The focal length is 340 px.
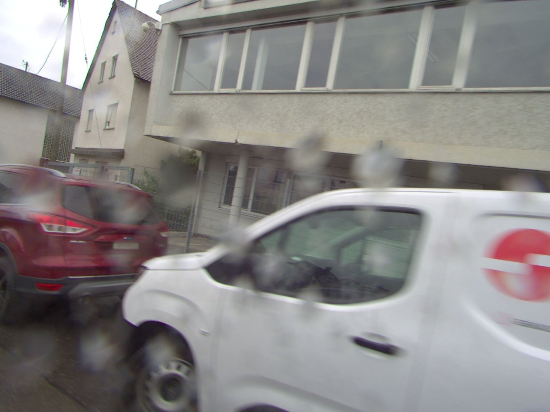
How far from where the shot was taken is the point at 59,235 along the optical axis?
3.50 m

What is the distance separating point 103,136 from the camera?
19.2 m

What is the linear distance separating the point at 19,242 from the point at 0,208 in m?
0.75

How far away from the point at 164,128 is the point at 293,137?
4.77 metres

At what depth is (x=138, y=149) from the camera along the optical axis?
17.0 metres

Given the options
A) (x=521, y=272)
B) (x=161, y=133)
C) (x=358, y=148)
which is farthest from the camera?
(x=161, y=133)

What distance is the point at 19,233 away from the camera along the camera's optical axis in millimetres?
3564

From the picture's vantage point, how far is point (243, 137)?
9.15 meters

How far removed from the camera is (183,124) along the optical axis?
1100 cm

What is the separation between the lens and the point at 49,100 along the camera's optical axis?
29.1 m

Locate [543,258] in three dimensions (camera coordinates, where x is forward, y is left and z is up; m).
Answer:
(1.29, -1.05, -0.20)

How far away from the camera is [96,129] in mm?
20502

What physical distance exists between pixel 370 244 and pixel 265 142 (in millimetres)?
7310

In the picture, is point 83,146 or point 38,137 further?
point 38,137

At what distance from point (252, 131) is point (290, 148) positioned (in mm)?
1638

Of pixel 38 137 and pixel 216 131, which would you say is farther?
pixel 38 137

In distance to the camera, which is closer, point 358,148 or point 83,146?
point 358,148

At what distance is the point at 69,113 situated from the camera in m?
29.3

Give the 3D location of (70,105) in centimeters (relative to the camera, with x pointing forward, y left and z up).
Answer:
(3047, 1790, 844)

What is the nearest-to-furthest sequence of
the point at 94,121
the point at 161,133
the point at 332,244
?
the point at 332,244 < the point at 161,133 < the point at 94,121

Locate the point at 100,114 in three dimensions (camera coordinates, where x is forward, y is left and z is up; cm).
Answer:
(2015, 1011, 514)

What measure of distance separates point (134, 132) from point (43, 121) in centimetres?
1691

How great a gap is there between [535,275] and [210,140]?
9.13 meters
